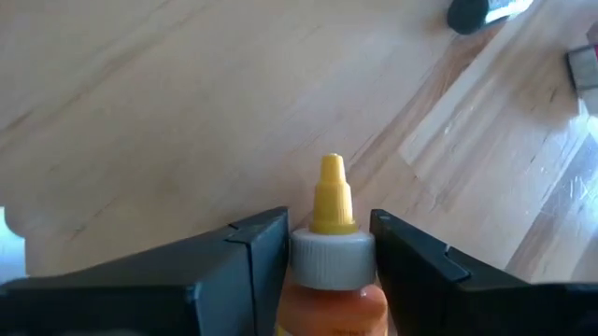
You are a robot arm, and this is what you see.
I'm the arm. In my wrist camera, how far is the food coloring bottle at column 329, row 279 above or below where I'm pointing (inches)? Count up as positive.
-0.1
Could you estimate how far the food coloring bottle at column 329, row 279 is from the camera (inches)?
3.3
